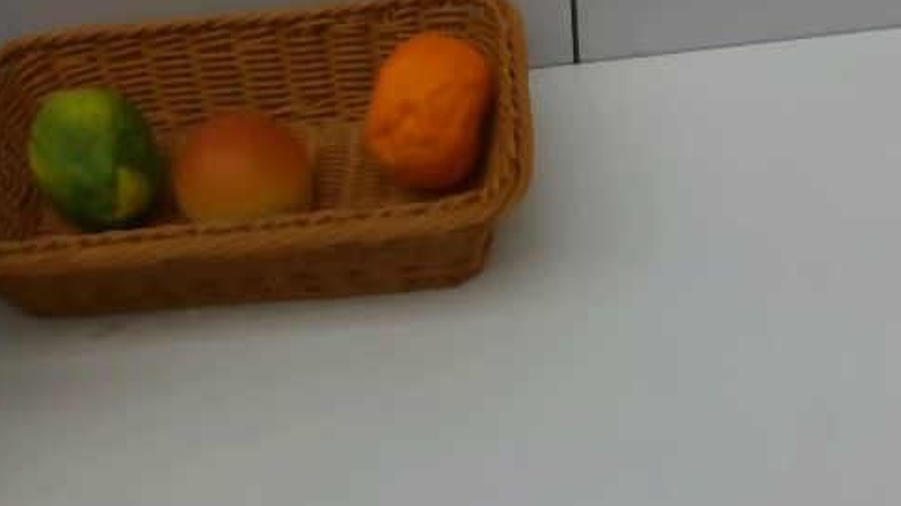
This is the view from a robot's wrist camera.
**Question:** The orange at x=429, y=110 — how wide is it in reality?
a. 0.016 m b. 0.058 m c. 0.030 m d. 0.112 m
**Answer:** b.

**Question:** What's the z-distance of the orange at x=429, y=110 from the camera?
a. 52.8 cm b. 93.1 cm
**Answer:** a.

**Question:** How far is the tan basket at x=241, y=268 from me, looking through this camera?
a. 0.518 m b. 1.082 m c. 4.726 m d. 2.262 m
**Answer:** a.

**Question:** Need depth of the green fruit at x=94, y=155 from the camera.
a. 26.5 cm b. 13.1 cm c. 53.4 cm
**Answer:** c.

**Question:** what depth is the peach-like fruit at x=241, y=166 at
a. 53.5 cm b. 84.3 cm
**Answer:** a.

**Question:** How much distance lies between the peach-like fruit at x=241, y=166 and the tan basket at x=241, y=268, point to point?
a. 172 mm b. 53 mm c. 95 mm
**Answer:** b.

